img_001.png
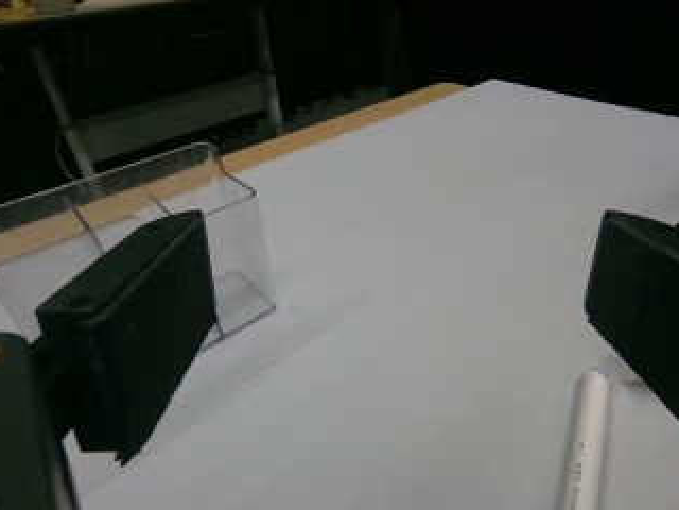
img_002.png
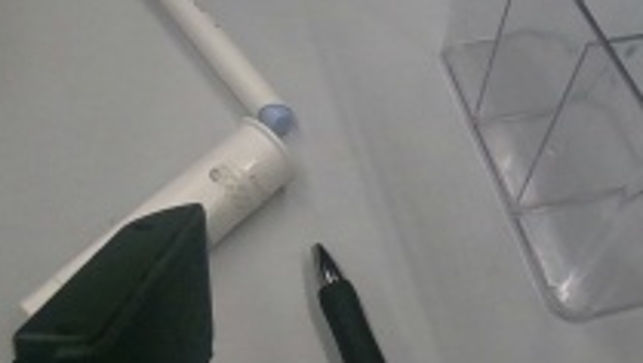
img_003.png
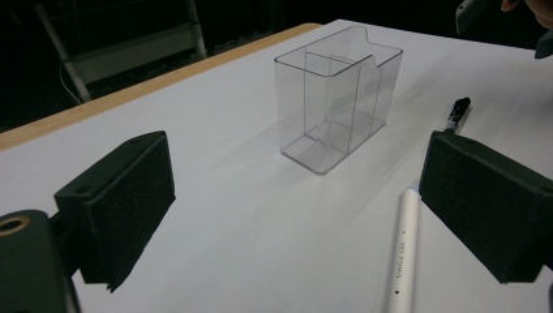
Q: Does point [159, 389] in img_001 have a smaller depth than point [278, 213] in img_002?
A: Yes.
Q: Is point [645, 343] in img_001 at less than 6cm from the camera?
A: No.
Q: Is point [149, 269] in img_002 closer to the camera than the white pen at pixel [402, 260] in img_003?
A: Yes.
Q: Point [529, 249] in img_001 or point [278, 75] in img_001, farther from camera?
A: point [278, 75] in img_001
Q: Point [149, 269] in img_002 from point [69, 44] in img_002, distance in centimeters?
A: 22.0
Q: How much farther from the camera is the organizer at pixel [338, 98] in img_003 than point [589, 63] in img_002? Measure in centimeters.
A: 6.4
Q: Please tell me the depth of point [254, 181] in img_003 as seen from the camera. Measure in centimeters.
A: 27.5
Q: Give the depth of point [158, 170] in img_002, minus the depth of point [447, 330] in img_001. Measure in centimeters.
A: -4.3
